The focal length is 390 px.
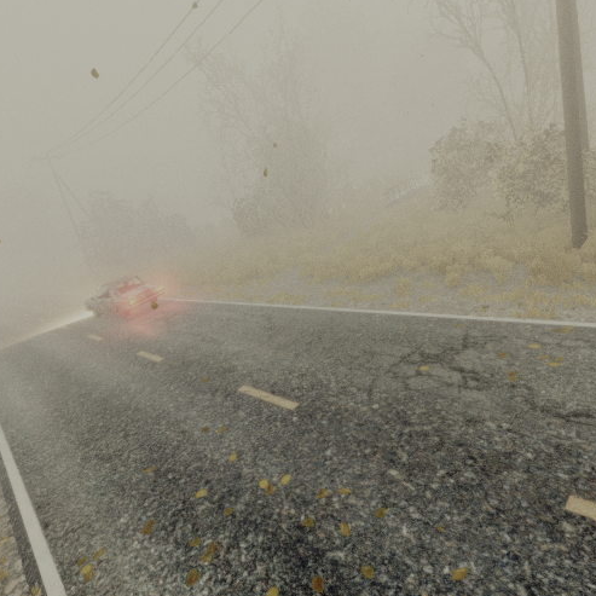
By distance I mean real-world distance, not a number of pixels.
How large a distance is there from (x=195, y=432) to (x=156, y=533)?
1811mm

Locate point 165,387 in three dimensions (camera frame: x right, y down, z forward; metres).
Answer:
(-2.88, 1.92, 8.15)

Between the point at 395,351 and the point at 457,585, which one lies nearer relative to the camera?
the point at 457,585

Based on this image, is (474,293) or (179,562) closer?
(179,562)

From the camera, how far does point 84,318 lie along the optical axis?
58.3ft

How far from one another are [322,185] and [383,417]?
18.3m

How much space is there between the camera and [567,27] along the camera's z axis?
8.56m

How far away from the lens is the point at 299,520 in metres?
4.16

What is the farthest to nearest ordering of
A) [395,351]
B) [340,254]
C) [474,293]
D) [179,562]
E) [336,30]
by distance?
1. [336,30]
2. [340,254]
3. [474,293]
4. [395,351]
5. [179,562]

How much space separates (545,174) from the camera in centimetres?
1197

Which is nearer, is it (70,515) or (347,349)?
(70,515)

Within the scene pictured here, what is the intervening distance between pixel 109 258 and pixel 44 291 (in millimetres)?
9066

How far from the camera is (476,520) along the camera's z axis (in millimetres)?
3661

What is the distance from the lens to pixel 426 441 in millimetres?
4712

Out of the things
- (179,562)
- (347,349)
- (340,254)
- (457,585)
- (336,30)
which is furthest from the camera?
(336,30)

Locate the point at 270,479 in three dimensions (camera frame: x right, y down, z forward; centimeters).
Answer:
(-36, 226, 483)

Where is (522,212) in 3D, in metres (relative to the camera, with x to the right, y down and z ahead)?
(7.47, -2.88, 13.47)

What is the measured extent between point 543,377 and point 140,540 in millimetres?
5447

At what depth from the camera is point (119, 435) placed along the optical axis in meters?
6.86

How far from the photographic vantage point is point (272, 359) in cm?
795
